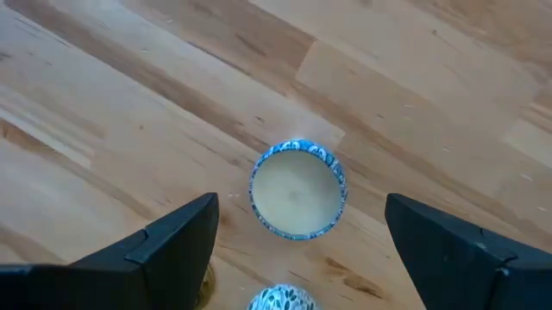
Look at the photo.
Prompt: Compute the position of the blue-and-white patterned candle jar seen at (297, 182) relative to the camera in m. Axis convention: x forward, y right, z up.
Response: (0.173, 0.010, -0.016)

